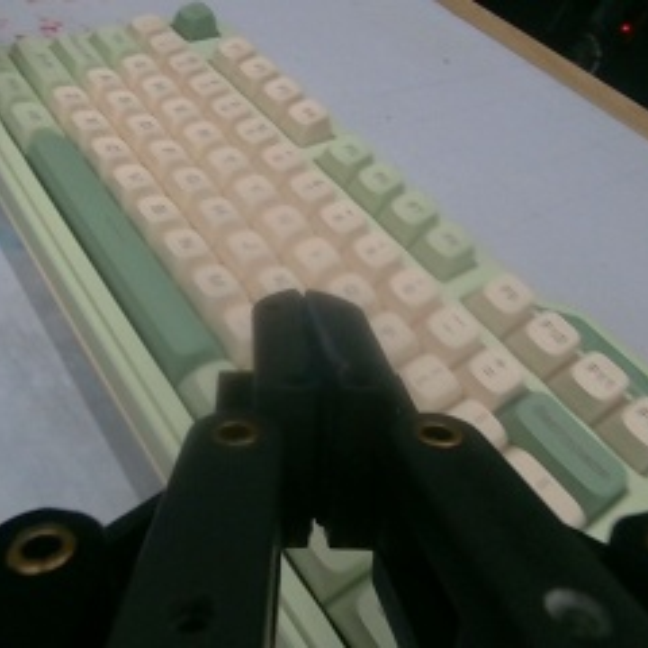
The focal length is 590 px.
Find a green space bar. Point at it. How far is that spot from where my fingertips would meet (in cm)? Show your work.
Where the fingertips would meet: pixel (301, 358), depth ≈ 11.2 cm
Green space bar: pixel (174, 333), depth ≈ 17.3 cm
Ahead = object depth - fingertip depth = 17.3 - 11.2 = 6.1 cm
Right of the fingertips ≈ -3.3 cm
Down from the fingertips ≈ -0.4 cm
Straight-line distance = sqrt(ahead^2 + right^2 + down^2) = sqrt(6.1^2 + (-3.3)^2 + (-0.4)^2) = 6.9 cm
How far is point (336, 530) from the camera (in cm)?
8.0
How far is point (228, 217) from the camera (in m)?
0.207
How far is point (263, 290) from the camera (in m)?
0.190
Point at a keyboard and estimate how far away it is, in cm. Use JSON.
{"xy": [195, 195], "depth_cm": 21.4}
